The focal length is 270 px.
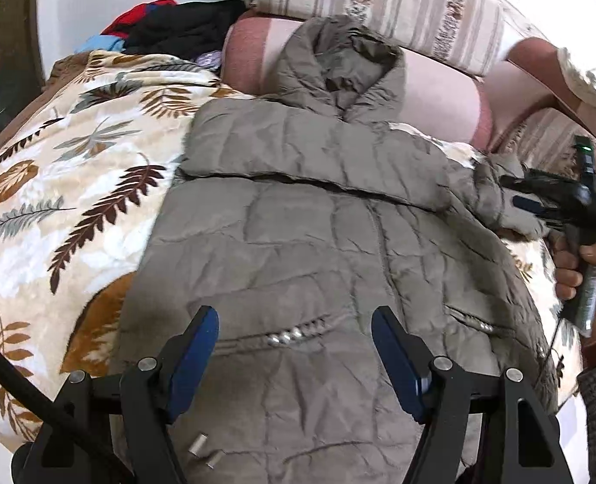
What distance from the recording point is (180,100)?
454 millimetres

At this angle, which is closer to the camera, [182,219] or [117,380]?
[117,380]

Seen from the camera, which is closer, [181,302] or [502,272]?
[181,302]

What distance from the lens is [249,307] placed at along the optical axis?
217mm

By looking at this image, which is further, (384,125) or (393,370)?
(384,125)

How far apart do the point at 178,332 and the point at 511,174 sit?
593mm

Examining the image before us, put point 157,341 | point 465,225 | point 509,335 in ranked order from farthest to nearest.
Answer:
point 465,225
point 509,335
point 157,341

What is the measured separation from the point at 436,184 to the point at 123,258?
1.498ft

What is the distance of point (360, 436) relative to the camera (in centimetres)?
16.4

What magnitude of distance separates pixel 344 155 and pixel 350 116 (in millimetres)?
190

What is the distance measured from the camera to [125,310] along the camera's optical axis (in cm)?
18.6

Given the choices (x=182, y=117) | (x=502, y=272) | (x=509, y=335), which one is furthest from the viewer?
(x=182, y=117)

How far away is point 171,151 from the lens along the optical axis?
0.358 meters

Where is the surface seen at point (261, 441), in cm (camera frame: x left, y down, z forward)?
(2.7, 15.1, 15.7)

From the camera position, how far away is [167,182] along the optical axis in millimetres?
318

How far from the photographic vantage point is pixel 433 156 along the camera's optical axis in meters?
0.474

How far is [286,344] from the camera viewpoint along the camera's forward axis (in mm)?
206

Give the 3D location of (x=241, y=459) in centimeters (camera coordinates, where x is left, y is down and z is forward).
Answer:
(4.1, 16.0, 14.3)

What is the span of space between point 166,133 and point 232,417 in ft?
1.375

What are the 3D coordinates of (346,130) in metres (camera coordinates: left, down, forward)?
(-0.072, -0.167, 0.367)

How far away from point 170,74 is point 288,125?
0.377 meters

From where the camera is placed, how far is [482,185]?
40.1 cm

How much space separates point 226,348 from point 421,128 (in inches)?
28.28
